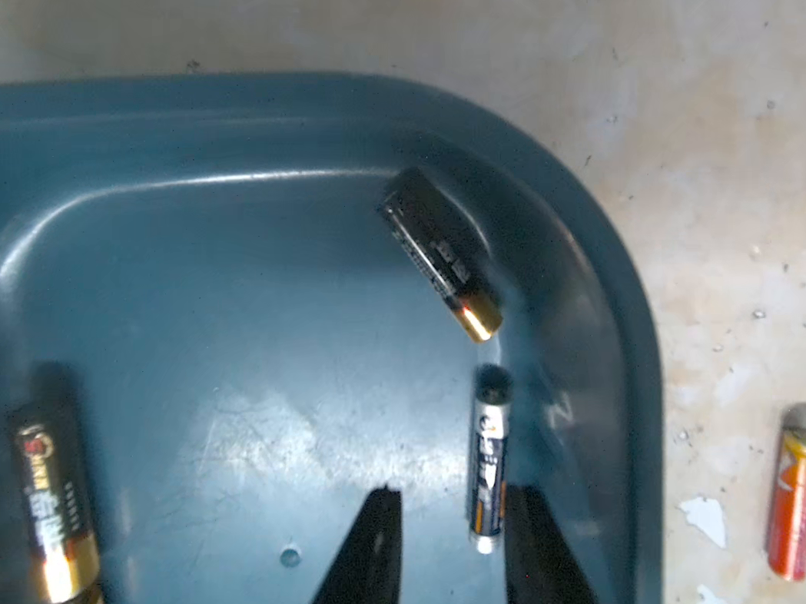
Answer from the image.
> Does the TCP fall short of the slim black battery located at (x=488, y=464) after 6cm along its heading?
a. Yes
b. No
b
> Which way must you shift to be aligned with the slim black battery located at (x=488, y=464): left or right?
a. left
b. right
b
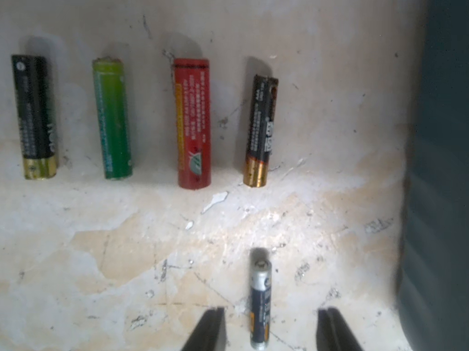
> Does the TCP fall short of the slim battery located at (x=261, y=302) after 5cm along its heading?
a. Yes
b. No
b
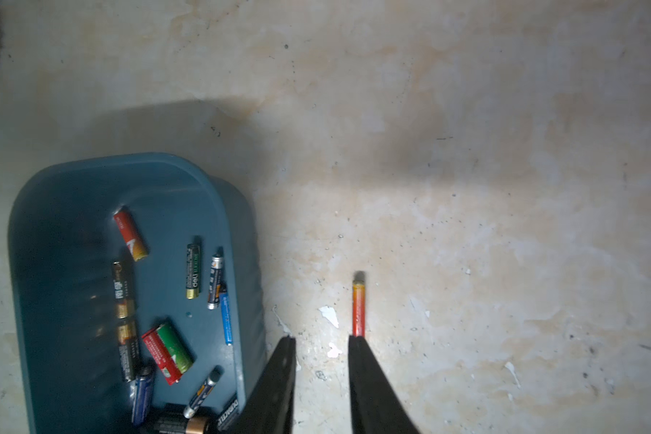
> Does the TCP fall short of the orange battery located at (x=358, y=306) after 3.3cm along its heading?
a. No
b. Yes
b
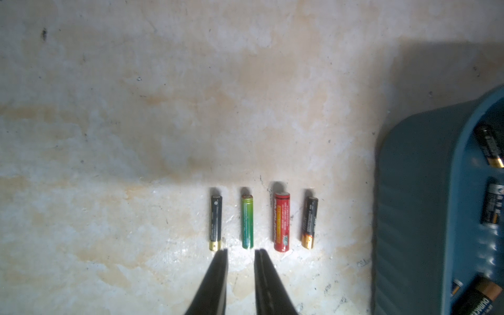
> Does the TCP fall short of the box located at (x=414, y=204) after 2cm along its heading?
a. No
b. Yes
b
